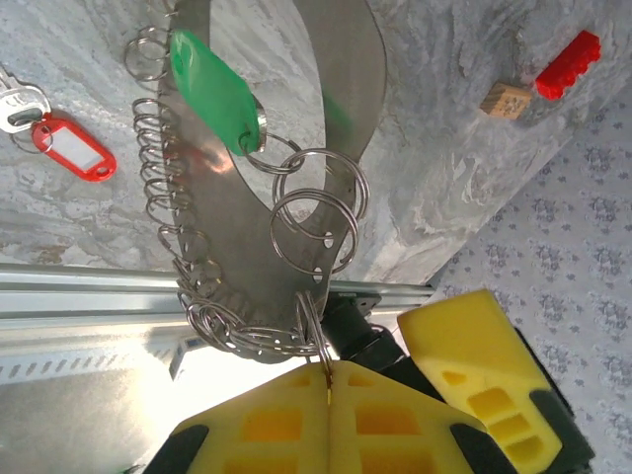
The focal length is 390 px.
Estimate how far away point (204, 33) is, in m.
0.20
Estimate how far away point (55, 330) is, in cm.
30.0
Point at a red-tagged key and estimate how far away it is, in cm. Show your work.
Location: (57, 137)
Edges: (38, 123), (111, 174)
Apparent size = √((111 − 38)² + (174 − 123)²) = 89 px
Real size ≈ 4.6 cm
Distance = focal length × real size / apparent size = 390 × 4.6 / 89 = 20.2 cm
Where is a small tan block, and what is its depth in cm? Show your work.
Location: (506, 101)
Edges: (501, 116), (511, 86)
Apparent size = √((511 − 501)² + (116 − 86)²) = 32 px
Real size ≈ 3.1 cm
Distance = focal length × real size / apparent size = 390 × 3.1 / 32 = 37.8 cm
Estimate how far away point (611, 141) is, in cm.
64.1
